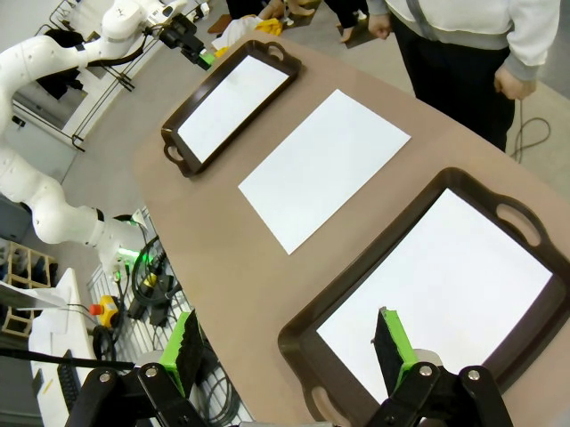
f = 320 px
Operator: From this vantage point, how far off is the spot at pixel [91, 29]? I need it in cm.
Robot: Approx. 295.8 cm
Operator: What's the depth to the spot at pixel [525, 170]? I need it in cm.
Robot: Approx. 39.5 cm
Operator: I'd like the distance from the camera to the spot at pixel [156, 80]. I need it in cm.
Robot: Approx. 329.2 cm
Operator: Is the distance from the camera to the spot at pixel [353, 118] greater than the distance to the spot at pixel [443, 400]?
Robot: Yes
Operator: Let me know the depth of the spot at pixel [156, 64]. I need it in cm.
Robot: Approx. 351.9 cm
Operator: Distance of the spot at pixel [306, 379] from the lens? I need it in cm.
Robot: Approx. 43.9 cm
